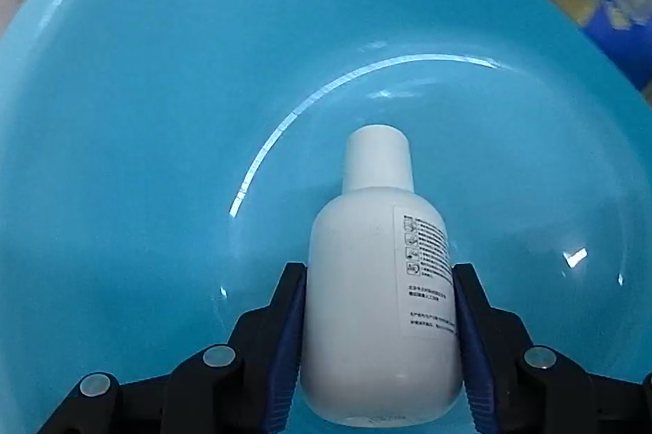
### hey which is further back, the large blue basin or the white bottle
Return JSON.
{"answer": "large blue basin"}

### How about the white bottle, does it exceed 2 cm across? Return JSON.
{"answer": true}

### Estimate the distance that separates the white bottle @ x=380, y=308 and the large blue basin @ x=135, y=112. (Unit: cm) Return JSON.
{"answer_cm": 10.2}

